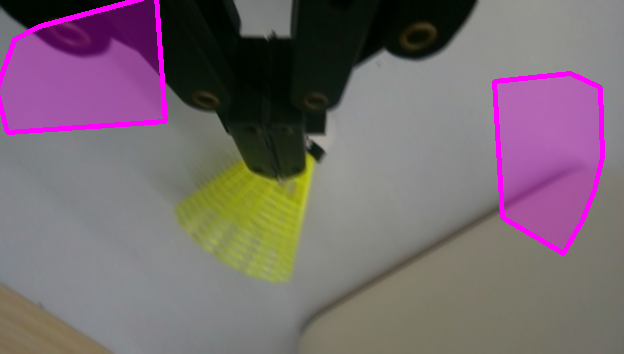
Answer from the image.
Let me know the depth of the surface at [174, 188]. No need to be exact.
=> roughly 7 in
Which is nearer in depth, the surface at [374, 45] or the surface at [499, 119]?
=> the surface at [374, 45]
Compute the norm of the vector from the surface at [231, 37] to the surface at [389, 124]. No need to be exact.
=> roughly 5 in
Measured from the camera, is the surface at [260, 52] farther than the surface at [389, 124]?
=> no
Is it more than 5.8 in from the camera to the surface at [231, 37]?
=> no
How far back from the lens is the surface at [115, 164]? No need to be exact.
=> roughly 7 in
